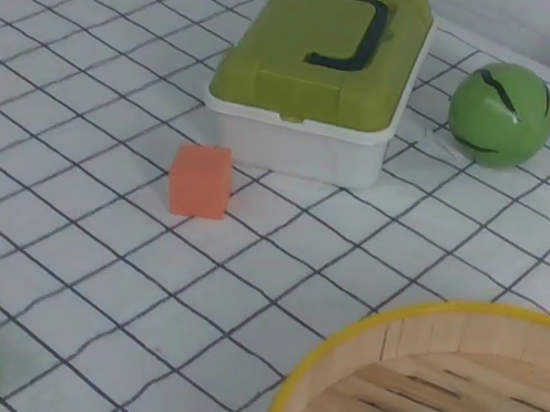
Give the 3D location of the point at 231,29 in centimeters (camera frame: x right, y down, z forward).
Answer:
(-3.7, -15.2, 87.8)

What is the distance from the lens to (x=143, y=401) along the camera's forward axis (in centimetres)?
55.6

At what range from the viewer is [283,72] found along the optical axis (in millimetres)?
652

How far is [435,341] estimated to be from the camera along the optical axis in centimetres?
53.7

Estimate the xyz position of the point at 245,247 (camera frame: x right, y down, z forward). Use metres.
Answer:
(-0.019, 0.027, 0.657)

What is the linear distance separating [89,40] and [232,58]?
0.233 metres

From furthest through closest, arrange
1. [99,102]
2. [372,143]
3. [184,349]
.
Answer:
[99,102], [372,143], [184,349]

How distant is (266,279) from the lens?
2.080ft

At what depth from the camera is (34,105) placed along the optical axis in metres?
0.781

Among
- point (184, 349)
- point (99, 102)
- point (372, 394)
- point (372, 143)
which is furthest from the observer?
point (99, 102)

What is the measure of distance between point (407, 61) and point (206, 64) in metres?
0.208

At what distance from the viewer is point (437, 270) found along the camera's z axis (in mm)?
643

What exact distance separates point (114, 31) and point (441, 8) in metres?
0.289

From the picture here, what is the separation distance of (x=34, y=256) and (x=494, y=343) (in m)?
0.294

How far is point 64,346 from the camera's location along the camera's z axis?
0.588m

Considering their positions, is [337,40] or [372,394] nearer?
[372,394]

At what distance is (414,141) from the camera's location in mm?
755

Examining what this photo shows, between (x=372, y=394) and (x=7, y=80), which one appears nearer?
(x=372, y=394)

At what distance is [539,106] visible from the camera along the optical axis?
694 millimetres

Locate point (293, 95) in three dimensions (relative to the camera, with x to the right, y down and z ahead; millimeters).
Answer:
(12, -71, 656)

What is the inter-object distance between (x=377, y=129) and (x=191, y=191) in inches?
5.03

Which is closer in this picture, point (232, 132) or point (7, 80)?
point (232, 132)

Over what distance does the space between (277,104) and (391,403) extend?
234mm
